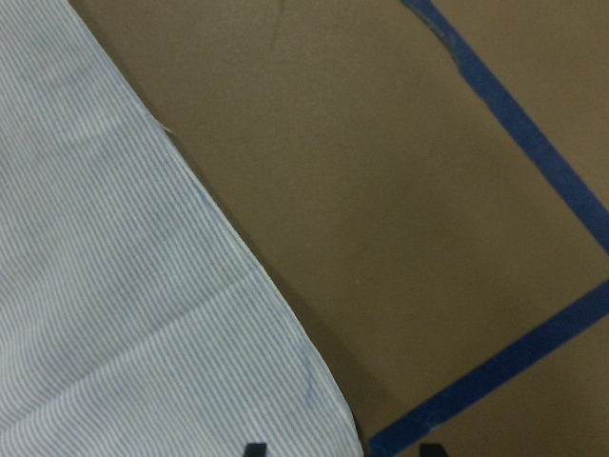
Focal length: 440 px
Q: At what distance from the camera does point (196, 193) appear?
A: 7.4 inches
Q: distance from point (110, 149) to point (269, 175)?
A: 2.9 inches
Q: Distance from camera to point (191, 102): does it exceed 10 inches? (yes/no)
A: no
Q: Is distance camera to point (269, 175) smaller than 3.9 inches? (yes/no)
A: no
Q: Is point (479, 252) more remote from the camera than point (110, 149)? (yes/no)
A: no
